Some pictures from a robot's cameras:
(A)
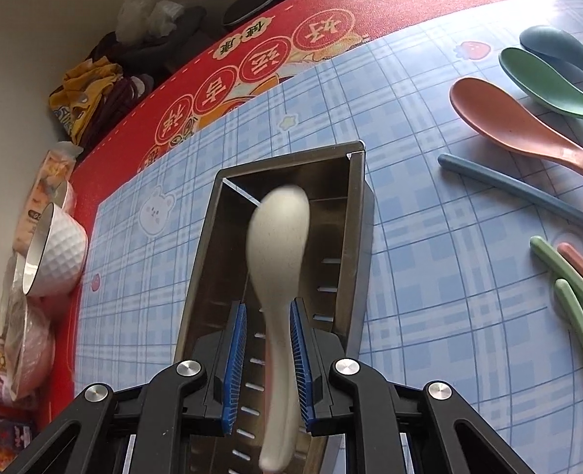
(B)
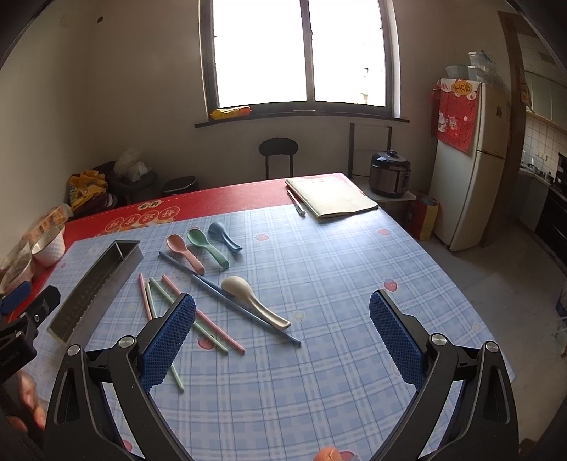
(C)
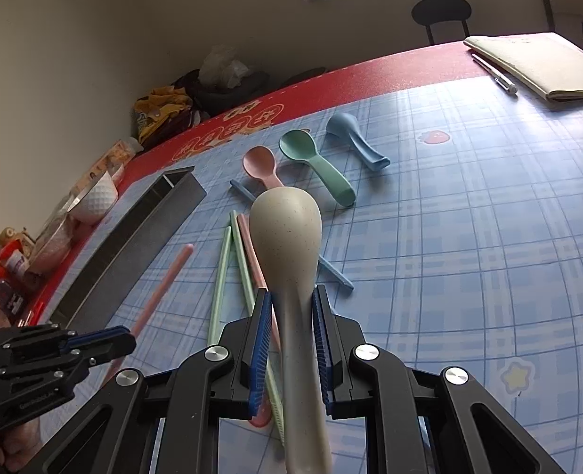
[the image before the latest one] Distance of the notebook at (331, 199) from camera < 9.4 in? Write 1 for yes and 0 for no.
0
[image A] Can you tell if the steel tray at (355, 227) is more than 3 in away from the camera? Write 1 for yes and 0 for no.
1
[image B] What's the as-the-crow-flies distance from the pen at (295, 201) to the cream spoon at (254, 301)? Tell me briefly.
About 13.0 in apart.
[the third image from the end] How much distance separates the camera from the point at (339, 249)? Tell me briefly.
About 6.3 in.
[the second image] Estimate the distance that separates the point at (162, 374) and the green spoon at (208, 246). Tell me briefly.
14.1 in or so.
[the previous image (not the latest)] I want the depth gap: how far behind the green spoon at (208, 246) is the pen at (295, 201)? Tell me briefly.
Close to 6.3 in.
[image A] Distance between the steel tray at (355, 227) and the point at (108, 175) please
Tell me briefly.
Around 17.8 in, point to point.
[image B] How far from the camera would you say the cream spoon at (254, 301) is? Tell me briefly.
Close to 12.2 in.
